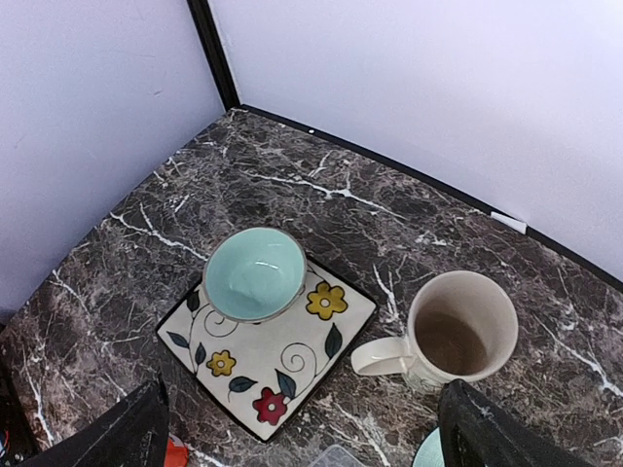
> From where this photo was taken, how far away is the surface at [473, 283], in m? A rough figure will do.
It's roughly 0.26 meters from the lens.
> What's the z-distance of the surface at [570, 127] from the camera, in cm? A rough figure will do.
I'd estimate 29 centimeters.
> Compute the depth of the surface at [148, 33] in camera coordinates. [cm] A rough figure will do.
That's 50 centimeters.
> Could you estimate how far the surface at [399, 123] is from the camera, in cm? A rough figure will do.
48 centimeters from the camera.
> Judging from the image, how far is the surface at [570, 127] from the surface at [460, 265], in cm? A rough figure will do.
Best guess: 23 centimeters.
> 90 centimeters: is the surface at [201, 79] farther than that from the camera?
no
